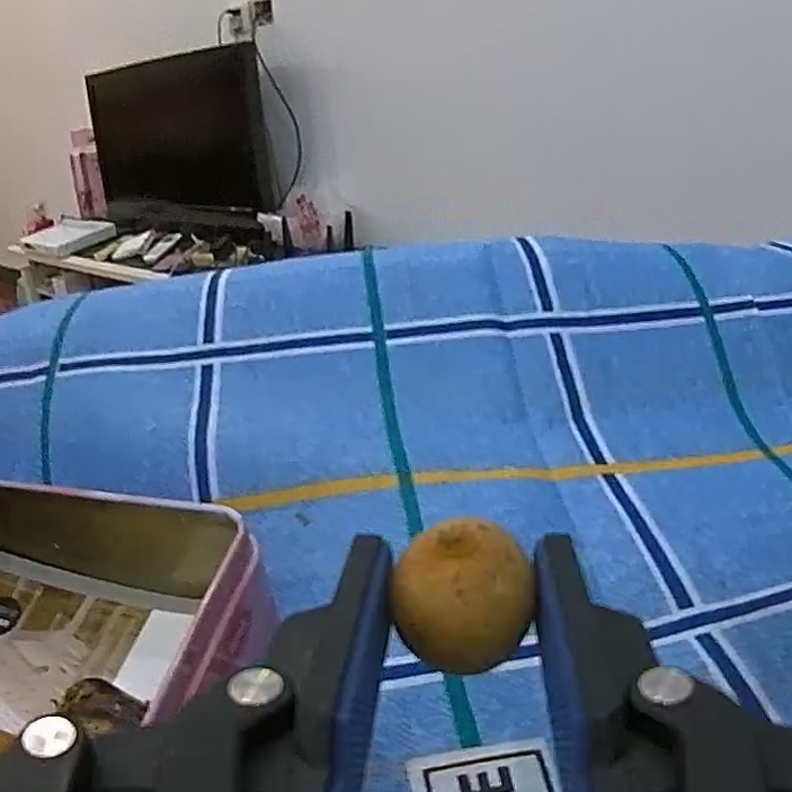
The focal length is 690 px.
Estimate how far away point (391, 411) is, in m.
0.28
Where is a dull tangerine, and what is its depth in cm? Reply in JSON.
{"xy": [462, 595], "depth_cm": 10.4}
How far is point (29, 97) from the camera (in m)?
2.23
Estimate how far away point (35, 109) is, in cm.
224.0
